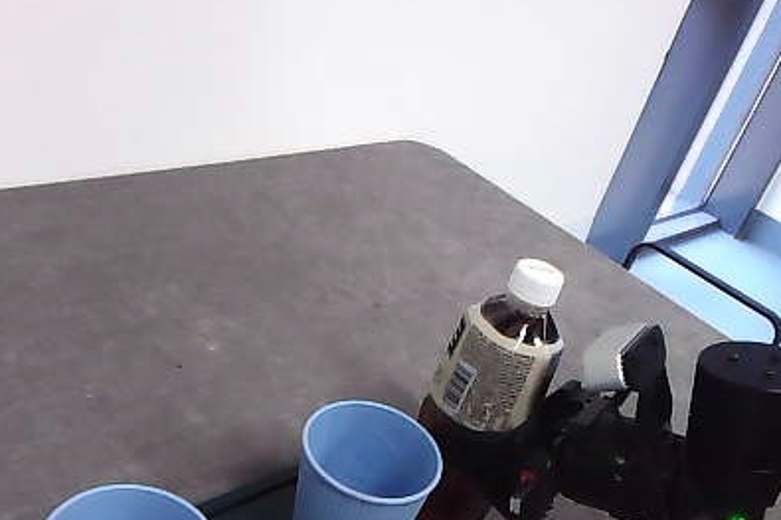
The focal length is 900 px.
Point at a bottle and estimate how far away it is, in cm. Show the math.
Pixel: (501, 362)
Opposite edges: (432, 385), (526, 416)
Span in pixels = √((526 - 432)² + (416 - 385)²) = 99 px
Real span ≈ 6.3 cm
Distance = focal length × real span / span in pixels = 900 × 6.3 / 99 = 57.3 cm
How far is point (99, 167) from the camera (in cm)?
93.3
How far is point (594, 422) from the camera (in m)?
0.531
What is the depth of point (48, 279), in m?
0.770
